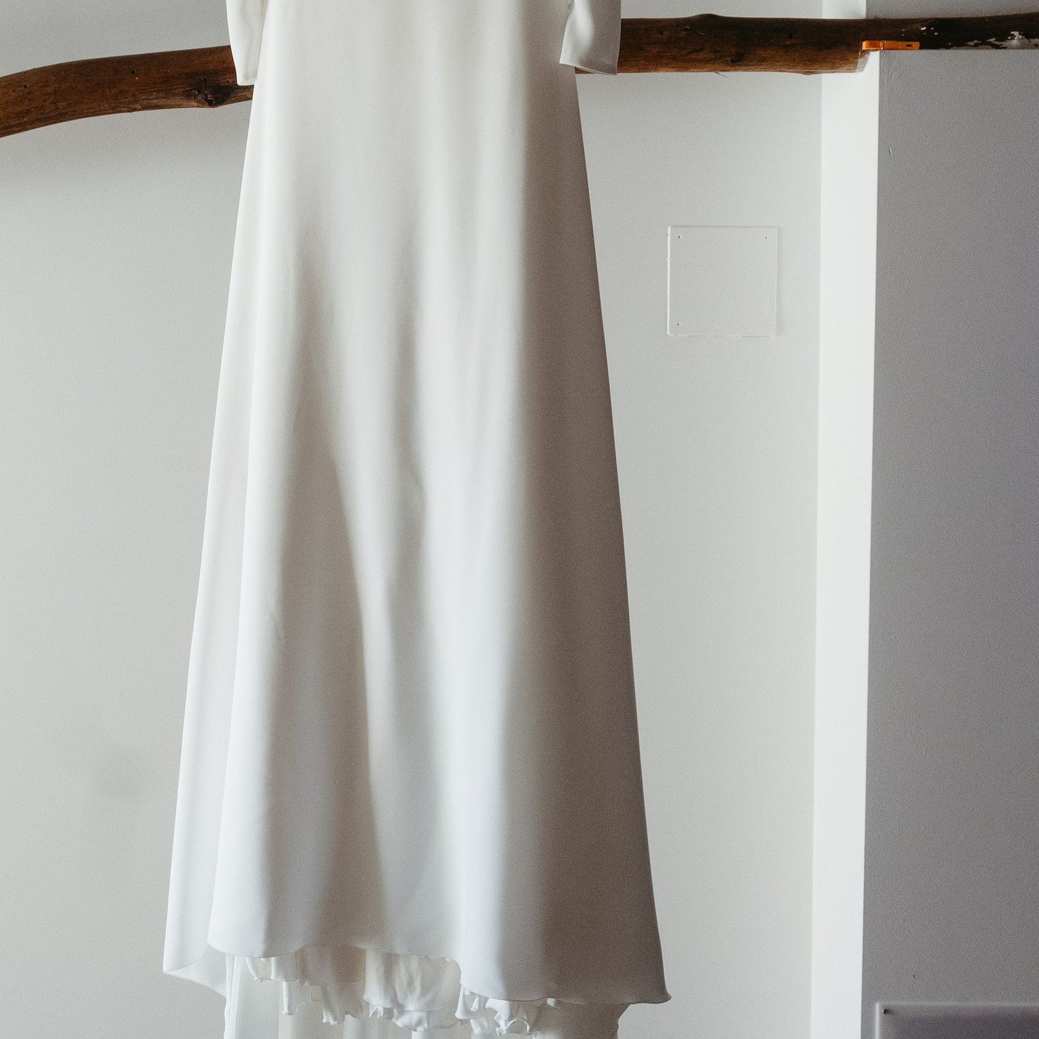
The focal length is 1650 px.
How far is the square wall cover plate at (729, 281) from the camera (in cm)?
217.1
